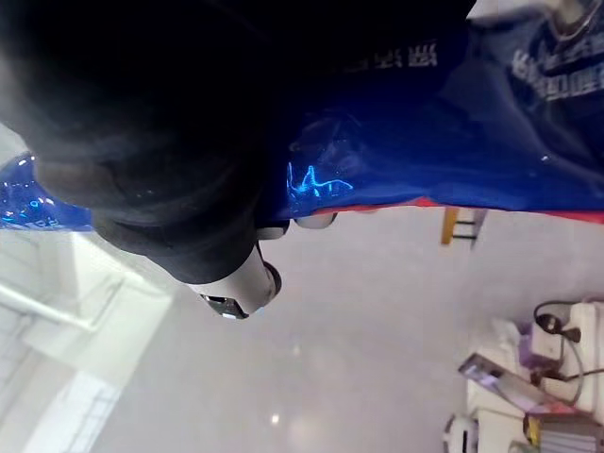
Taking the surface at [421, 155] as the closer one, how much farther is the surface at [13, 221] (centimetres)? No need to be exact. 6
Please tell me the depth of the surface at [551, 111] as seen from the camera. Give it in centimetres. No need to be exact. 7
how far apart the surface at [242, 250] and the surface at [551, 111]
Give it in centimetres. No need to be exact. 8
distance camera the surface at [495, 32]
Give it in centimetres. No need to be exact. 6
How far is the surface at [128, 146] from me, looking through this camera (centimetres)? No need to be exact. 5
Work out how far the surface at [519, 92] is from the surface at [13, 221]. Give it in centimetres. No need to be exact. 20
